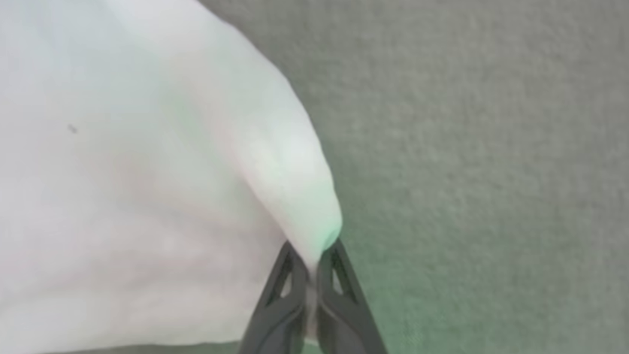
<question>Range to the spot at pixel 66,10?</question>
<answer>105 millimetres</answer>
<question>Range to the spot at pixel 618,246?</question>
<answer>144 millimetres</answer>
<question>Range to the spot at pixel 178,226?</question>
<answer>110 millimetres</answer>
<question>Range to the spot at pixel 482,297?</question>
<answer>131 millimetres</answer>
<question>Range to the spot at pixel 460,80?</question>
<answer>138 millimetres</answer>
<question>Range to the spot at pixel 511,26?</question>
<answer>145 millimetres</answer>
